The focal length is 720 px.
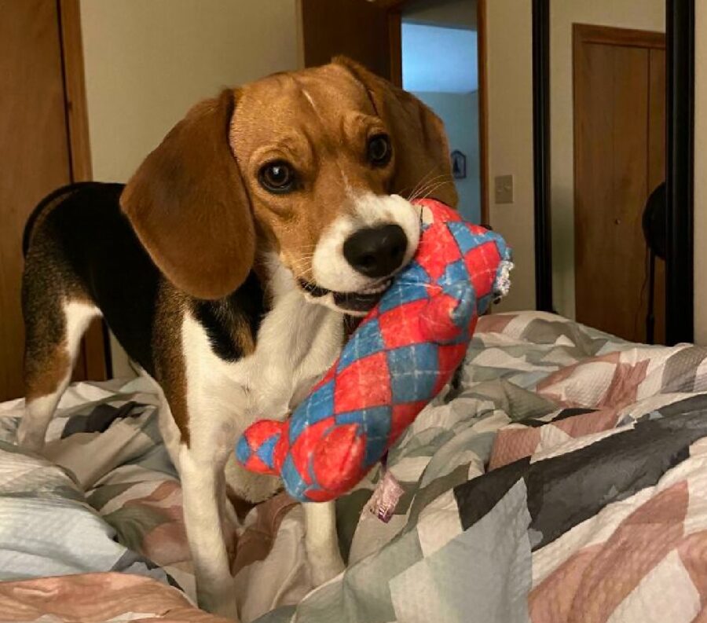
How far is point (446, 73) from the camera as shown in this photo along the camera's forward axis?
22.7 ft

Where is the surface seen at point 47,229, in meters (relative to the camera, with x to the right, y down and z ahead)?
(-0.80, -0.21, 1.88)

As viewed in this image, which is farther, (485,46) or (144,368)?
(485,46)

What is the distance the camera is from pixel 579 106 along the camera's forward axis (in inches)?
117

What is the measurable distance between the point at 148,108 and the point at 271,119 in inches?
104

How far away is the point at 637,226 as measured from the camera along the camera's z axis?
2.71 meters

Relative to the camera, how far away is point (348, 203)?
3.27 ft

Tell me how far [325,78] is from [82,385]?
5.27ft

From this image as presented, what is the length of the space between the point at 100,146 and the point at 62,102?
0.25m

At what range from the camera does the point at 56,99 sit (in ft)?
11.0

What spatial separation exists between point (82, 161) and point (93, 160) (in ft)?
0.19

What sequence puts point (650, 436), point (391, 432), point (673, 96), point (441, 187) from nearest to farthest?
point (391, 432) → point (650, 436) → point (441, 187) → point (673, 96)

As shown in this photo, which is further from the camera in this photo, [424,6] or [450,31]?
[450,31]

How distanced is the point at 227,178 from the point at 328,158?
16cm

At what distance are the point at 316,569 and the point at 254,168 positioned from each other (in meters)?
0.72

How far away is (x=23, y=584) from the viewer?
1.01 metres

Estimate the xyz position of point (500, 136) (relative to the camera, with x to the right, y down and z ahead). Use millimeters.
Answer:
(713, -848, 3479)

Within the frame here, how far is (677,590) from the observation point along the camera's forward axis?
0.77m

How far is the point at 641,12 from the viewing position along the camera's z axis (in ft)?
8.55

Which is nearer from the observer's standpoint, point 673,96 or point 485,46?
point 673,96

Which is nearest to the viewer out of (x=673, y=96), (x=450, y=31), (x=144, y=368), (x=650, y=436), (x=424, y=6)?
(x=650, y=436)

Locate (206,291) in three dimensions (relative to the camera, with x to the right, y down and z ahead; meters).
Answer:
(-0.23, -0.03, 1.10)

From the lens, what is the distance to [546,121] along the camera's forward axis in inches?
125
